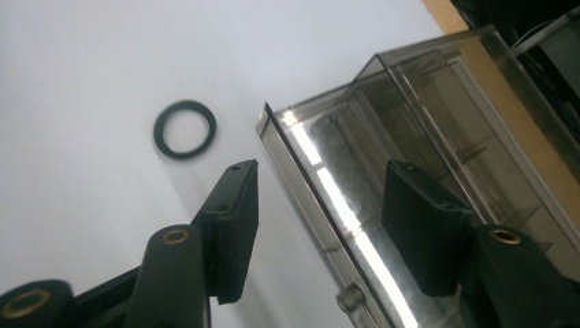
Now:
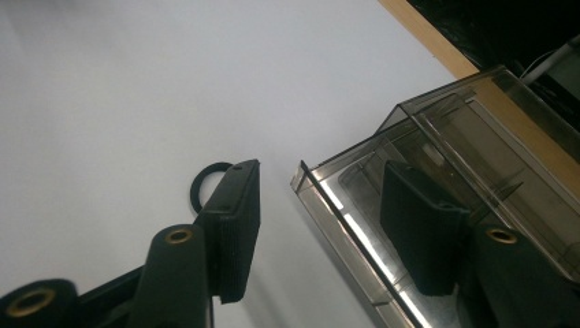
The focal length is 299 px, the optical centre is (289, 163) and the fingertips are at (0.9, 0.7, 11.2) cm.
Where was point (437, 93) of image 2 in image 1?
[419, 47]
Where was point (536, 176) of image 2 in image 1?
[500, 144]
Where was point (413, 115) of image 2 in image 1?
[390, 68]
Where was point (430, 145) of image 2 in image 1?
[404, 105]
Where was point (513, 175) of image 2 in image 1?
[480, 142]
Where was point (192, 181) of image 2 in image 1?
[157, 117]
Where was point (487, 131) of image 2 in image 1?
[465, 95]
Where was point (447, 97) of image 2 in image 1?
[429, 53]
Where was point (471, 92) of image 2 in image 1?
[456, 51]
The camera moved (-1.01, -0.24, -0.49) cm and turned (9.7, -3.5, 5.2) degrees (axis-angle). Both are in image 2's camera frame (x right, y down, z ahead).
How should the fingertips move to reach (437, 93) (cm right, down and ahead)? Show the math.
Same point in image 1: (419, 47)
Lens distortion: small
Without the rotation = (419, 47) rotated by (-9.7, 3.5, -5.2) degrees = (425, 88)
Parallax in x = 425 − 437 = -12 px
Pixels from centre = 425 − 289 = 136 px
Depth = (focal length × move right − pixels from centre × move ahead) ÷ parallax = (299 × (-1.01) − 136 × (-0.49)) ÷ (-12) = (-301.99 − (-66.64)) ÷ (-12) = -235.35 ÷ (-12) = 19.6 cm
Right of the camera = (x − centre x) × depth ÷ focal length = (437 − 289) × 19.6 ÷ 299 = 9.7 cm
Down from the camera = (y − centre y) × depth ÷ focal length = (93 − 163) × 19.6 ÷ 299 = -4.6 cm
Offset = (right, down, depth) − fingertips = (9.7, -4.6, 19.6) − (0.9, 0.7, 11.2) = (8.8, -5.3, 8.4) cm
Between the fingers? no
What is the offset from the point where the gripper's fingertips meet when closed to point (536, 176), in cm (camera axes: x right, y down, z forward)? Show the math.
Same point in image 1: (500, 144)
Lens distortion: small
Without the rotation = (500, 144) rotated by (-9.7, 3.5, -5.2) degrees = (528, 174)
Parallax in x = 528 − 536 = -8 px, too small to triangulate
Depth ≈ 24.1 cm
Right of the camera ≈ 20.2 cm
Down from the camera ≈ 1.1 cm
Offset = (right, down, depth) − fingertips = (20.2, 1.1, 24.1) − (0.9, 0.7, 11.2) = (19.3, 0.4, 12.9) cm
Between the fingers? no
